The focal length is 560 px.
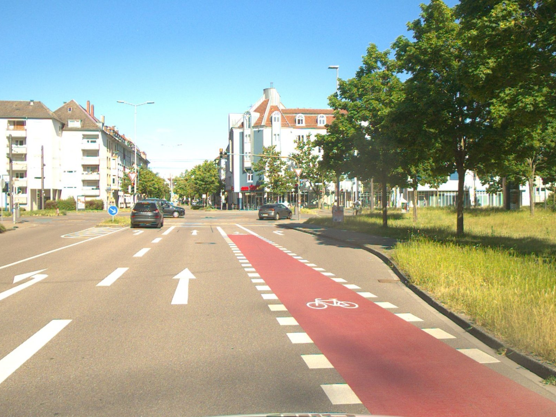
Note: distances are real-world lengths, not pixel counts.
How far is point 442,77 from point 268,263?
10321mm

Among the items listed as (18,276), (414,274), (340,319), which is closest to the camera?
(340,319)

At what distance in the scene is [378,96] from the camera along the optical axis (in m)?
27.9

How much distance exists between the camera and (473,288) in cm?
848

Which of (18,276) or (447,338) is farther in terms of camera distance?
(18,276)

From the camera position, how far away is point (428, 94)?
19605 millimetres

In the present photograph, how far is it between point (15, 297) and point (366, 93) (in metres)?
24.5

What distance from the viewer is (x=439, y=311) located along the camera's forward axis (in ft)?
27.5

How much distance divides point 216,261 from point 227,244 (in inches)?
254

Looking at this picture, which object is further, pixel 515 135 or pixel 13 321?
pixel 515 135

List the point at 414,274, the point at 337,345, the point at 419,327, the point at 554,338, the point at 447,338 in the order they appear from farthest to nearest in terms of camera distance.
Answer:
the point at 414,274 > the point at 419,327 > the point at 447,338 > the point at 337,345 > the point at 554,338

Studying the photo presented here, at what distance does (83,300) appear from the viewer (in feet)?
30.4

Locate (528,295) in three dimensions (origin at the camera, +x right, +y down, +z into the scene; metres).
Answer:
(3.11, 1.03, 6.95)

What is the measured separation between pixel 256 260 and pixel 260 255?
4.62ft

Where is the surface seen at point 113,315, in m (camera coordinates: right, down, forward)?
(-2.35, 1.45, 8.02)

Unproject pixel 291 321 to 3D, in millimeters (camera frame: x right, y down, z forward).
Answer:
(181, 1472, 7653)

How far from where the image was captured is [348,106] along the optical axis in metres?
28.6

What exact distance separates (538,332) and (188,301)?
5340 millimetres

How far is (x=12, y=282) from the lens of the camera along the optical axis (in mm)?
11259

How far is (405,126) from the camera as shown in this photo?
64.7 ft

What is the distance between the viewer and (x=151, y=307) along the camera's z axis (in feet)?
28.3

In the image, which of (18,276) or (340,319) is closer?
(340,319)

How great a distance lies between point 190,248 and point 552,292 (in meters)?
14.2
